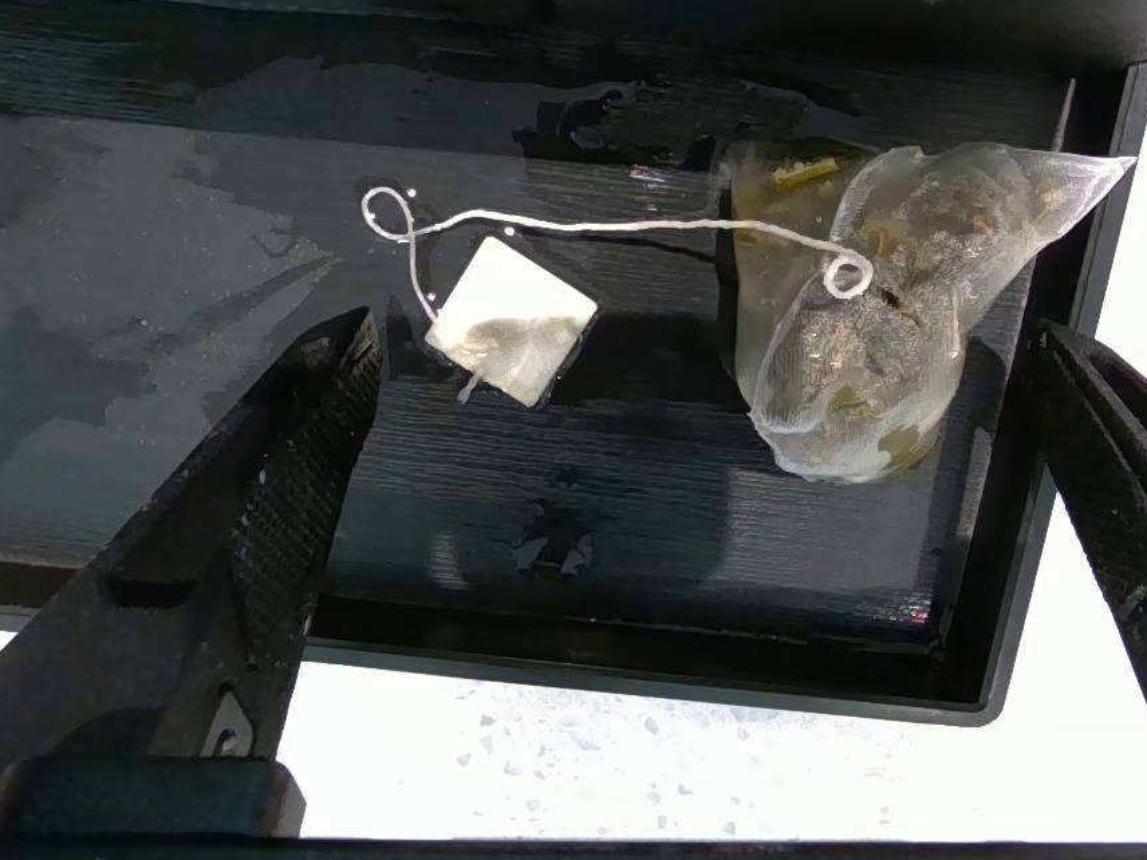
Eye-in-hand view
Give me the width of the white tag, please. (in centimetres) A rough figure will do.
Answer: 2 cm
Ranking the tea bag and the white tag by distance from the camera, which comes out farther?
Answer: The white tag
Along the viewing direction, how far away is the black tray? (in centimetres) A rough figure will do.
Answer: 15 cm
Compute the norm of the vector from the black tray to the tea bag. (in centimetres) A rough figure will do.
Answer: 8 cm
